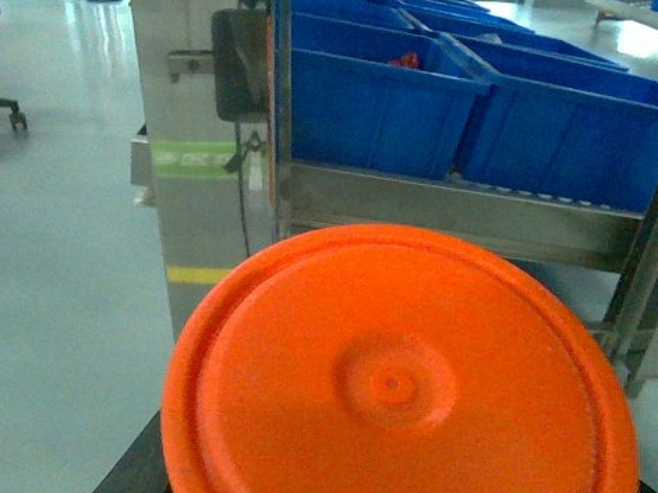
distance from the orange capacitor at (402, 396) to the spot at (377, 380) is roughly 0.3 cm
The 3D distance between the spot at (445, 483) and the spot at (579, 481) comes to 1.5 cm.
The z-distance from the camera to the spot at (445, 483) is 6.2 cm.
The camera is separated from the orange capacitor at (402, 396) by 6.3 cm.
From where the picture was taken, the spot at (377, 380) is about 6.3 cm away.
The spot at (438, 357) lies at a distance from the spot at (464, 396) of about 0.5 cm.
The range from the camera to the spot at (438, 357) is 6.4 cm.
The real-world distance between the spot at (488, 488) and the spot at (577, 53) is approximately 158.8 cm.
